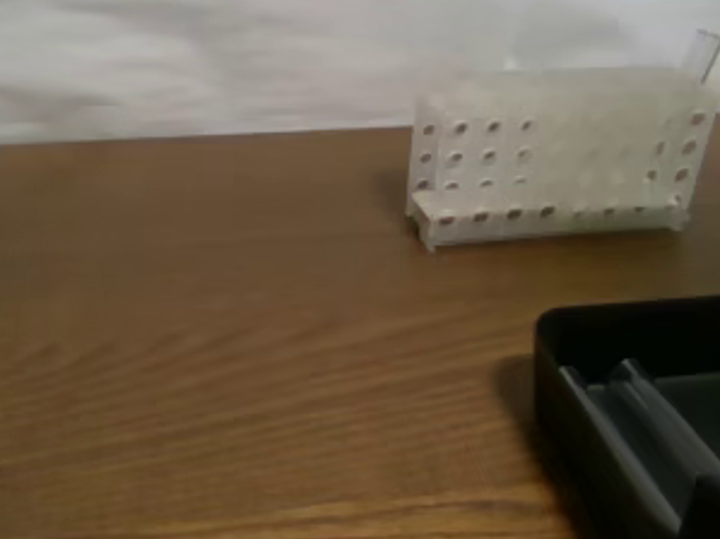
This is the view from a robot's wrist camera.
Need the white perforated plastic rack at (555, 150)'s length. About 18.9cm
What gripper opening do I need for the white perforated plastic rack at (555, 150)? About 10.4cm
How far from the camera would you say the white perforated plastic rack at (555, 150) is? About 47.3cm
